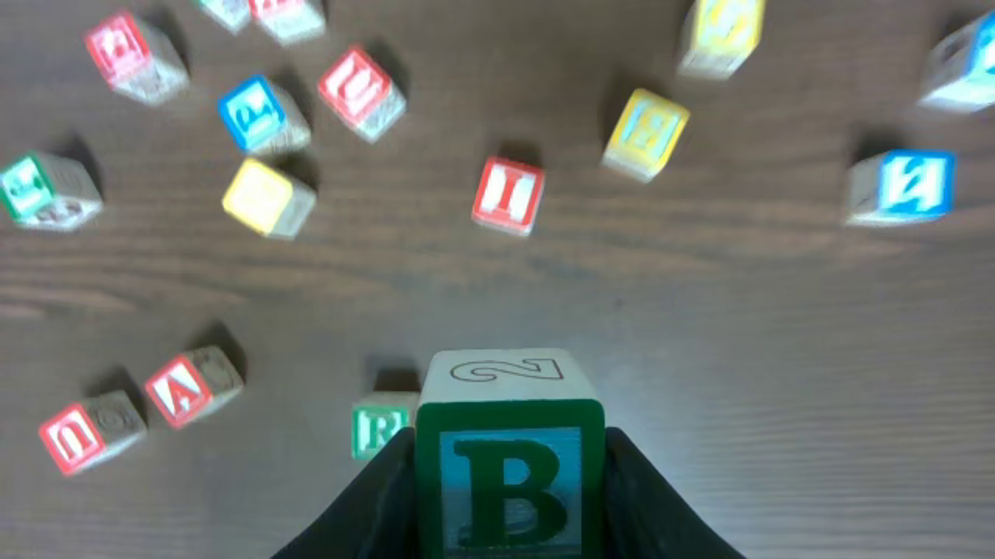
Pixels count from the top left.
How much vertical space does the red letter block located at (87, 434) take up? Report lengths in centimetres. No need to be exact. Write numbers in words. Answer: Three centimetres
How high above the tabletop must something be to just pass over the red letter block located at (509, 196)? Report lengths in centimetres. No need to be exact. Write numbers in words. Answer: Three centimetres
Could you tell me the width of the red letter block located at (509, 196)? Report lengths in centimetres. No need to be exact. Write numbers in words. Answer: Three centimetres
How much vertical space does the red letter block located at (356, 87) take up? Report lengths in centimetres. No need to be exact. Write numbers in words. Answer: Three centimetres
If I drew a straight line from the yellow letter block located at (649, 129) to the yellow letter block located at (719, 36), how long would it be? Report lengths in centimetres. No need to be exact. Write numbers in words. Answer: Six centimetres
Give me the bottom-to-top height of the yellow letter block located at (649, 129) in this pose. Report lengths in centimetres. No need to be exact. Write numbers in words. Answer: Three centimetres
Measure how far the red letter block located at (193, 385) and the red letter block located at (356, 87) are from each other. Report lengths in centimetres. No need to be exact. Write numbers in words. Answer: Eighteen centimetres
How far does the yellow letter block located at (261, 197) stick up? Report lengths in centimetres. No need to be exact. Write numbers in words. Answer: Three centimetres
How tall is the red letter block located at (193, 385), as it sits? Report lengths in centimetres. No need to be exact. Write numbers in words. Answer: Three centimetres
